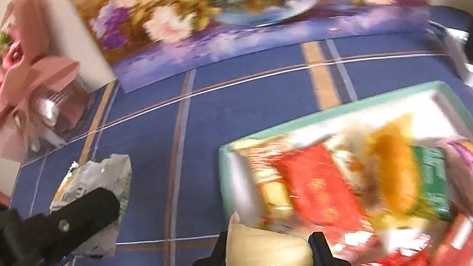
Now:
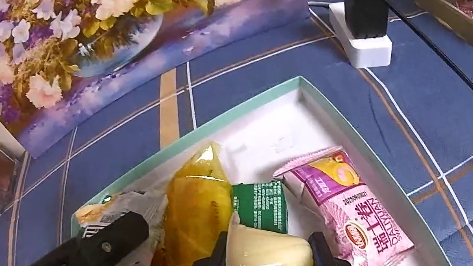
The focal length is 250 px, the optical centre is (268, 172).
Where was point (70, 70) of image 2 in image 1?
[209, 12]
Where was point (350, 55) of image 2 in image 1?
[463, 74]
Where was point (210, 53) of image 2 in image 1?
[348, 38]
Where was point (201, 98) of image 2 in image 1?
[353, 74]
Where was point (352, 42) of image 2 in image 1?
[467, 65]
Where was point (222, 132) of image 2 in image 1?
[385, 106]
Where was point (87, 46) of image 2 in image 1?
out of view
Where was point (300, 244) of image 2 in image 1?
on the gripper
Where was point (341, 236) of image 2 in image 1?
out of view
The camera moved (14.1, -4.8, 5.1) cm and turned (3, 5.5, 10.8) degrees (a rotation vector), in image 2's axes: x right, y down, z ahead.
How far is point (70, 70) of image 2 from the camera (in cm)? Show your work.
Match in image 1: (209, 12)
Lens distortion: too large to triangulate
Depth ~ 27.0 cm
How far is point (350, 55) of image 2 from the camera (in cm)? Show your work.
Match in image 1: (463, 74)
Lens distortion: too large to triangulate
Depth ~ 24.8 cm
